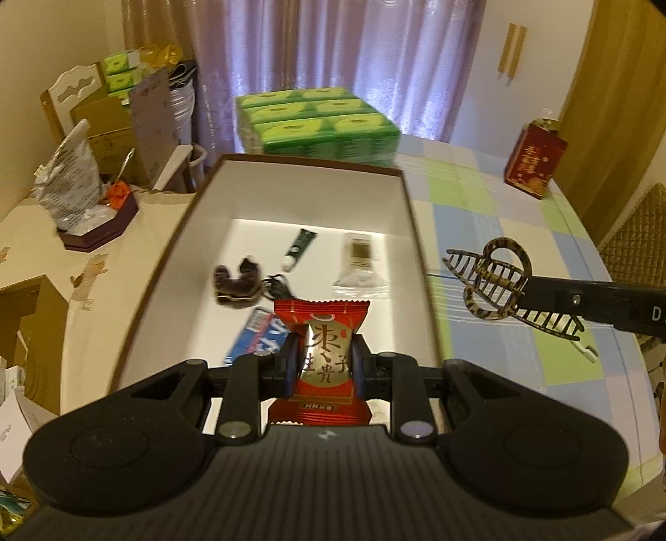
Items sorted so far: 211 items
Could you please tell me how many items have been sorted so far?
So far, 211 items have been sorted.

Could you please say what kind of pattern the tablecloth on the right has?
The tablecloth has a checked pattern in pastel colours such as blue, green and white.

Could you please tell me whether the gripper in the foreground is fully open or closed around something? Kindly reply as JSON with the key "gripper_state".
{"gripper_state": "closed around something"}

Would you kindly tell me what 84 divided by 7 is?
84 divided by 7 is 12.

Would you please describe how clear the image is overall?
The image is fairly clear, with the main objects easy to make out.

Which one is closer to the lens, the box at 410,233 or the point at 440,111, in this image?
box at 410,233

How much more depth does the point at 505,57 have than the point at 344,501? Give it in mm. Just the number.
788

